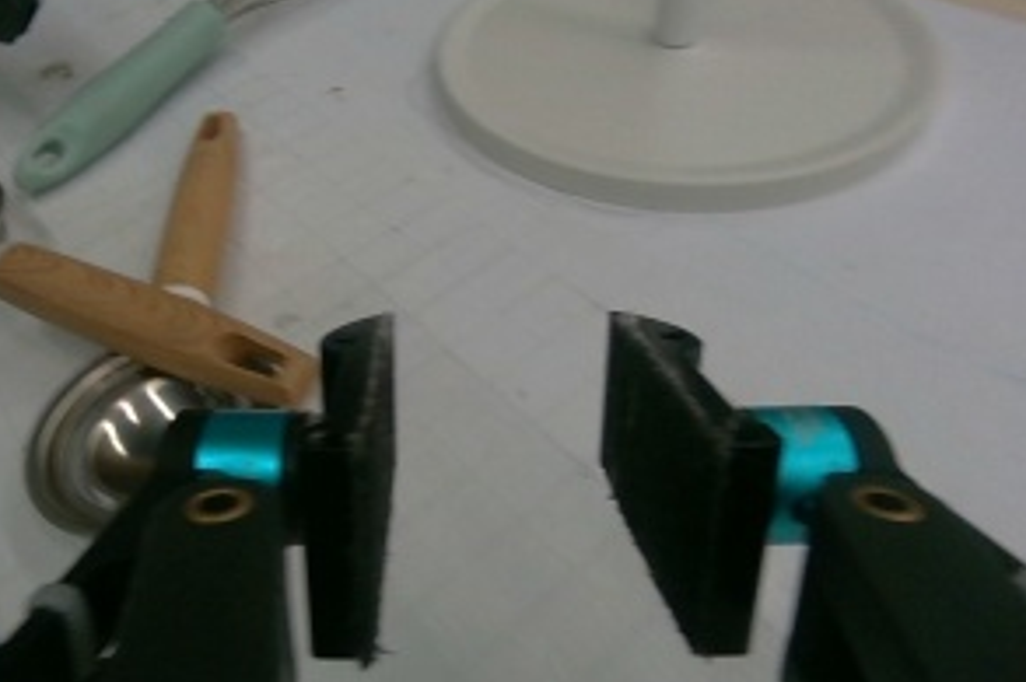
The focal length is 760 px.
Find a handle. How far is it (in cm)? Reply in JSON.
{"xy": [127, 92], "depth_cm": 34.0}
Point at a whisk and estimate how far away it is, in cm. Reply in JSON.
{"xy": [92, 127], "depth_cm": 32.8}
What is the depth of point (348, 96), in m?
0.347
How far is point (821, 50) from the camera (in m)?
0.314
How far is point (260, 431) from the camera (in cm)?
8.1
